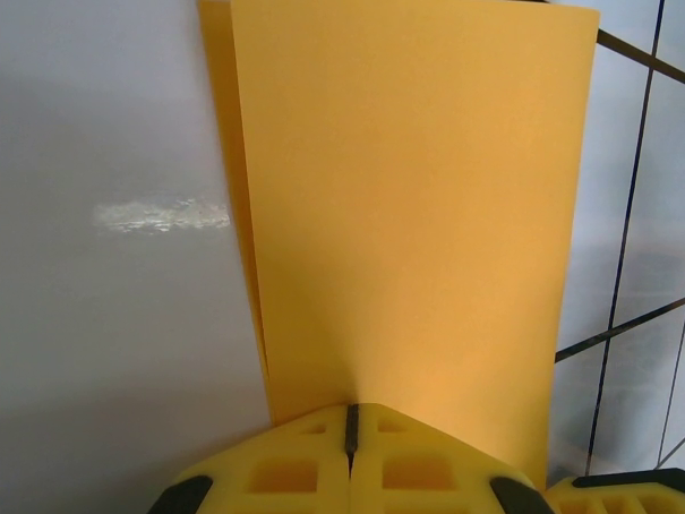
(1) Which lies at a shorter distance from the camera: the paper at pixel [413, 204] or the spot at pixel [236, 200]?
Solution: The spot at pixel [236, 200].
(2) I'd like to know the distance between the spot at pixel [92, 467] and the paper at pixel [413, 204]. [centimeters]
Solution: Around 7.3 cm.
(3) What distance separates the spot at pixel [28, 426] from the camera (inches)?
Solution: Around 2.3 in.
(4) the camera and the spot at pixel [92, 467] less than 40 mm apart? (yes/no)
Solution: No.
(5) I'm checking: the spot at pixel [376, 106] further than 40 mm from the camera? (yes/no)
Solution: Yes.
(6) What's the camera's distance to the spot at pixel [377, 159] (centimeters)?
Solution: Around 8.6 cm.
